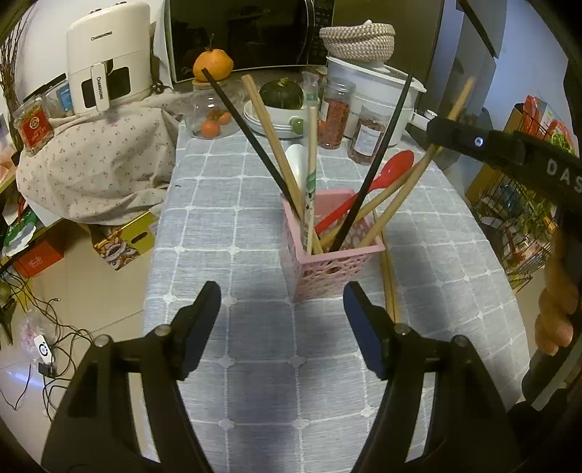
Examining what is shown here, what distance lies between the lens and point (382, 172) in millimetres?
187

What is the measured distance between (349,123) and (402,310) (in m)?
0.384

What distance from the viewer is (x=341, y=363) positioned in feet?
0.653

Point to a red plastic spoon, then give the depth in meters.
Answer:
(378,179), 0.188 meters

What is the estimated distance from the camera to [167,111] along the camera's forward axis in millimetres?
442

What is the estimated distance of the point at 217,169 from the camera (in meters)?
0.374

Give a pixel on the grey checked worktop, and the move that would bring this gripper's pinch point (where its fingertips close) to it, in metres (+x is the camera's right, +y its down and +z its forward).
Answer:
(254,364), offset (-0.027, 0.101, 0.065)

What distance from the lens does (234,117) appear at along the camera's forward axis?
14.7cm

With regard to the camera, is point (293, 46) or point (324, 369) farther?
point (293, 46)

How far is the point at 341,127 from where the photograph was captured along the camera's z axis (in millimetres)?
405

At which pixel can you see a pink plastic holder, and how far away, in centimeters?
[329,267], 18.7 centimeters

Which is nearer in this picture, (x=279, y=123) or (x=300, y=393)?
(x=300, y=393)

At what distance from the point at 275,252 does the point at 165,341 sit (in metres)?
0.218

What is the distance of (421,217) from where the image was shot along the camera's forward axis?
0.341 m

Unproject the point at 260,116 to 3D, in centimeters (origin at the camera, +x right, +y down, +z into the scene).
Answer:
(-1.6, -8.7, 15.9)

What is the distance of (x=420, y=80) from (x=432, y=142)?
61.4cm

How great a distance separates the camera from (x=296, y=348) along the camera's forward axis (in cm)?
20.9

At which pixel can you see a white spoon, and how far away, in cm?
(297, 163), 19.2 cm

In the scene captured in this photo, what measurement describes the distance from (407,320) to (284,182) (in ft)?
0.726

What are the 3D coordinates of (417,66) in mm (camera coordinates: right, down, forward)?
(406, -487, 441)

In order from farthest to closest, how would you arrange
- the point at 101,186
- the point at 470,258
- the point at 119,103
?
the point at 101,186 > the point at 119,103 > the point at 470,258
